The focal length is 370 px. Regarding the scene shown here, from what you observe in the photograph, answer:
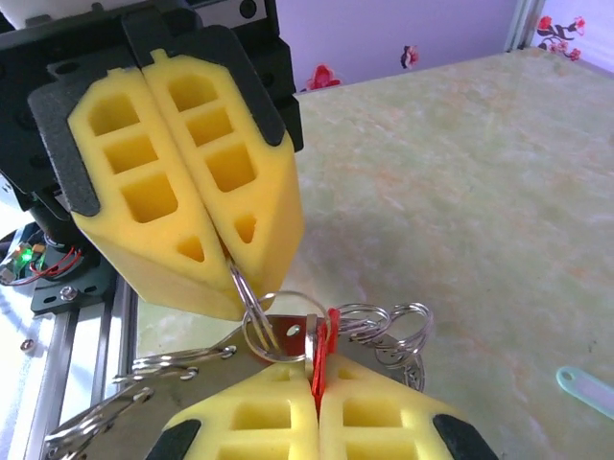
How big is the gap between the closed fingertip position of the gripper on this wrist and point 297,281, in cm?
24.7

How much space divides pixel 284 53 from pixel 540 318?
0.28 metres

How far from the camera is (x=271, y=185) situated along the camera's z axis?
0.278 feet

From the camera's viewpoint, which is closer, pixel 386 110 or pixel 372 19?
pixel 386 110

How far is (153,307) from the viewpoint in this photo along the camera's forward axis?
330 mm

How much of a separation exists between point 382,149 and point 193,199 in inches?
16.83

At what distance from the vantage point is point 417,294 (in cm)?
31.9

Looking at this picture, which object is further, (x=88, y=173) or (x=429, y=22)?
(x=429, y=22)

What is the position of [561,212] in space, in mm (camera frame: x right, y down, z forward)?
(256, -19, 375)

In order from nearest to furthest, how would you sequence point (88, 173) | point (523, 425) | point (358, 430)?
point (358, 430)
point (88, 173)
point (523, 425)

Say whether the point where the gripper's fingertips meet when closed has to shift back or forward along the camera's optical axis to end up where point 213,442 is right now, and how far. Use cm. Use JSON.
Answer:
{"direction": "back", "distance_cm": 3.5}

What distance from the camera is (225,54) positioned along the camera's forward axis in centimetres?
9.6

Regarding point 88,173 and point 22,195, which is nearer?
point 88,173

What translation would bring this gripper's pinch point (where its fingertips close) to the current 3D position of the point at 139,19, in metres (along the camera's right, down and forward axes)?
(-0.047, -0.092, 0.005)

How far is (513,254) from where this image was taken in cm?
34.2

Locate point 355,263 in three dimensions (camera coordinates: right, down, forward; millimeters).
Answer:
(43, 30, 350)

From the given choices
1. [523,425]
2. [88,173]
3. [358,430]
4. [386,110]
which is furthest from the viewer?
[386,110]

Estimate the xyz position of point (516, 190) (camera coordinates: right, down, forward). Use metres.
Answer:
(0.225, -0.044, 0.404)

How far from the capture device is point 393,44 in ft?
2.27

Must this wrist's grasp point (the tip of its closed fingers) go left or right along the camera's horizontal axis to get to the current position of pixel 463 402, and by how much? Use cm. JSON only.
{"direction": "right", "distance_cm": 10.4}

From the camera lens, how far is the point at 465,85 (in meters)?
0.59

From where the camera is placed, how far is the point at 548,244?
1.139 ft

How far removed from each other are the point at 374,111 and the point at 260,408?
0.53 metres

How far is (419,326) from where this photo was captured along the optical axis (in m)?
0.30

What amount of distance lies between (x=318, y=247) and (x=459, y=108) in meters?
0.33

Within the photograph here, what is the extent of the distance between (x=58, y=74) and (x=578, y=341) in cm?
34.8
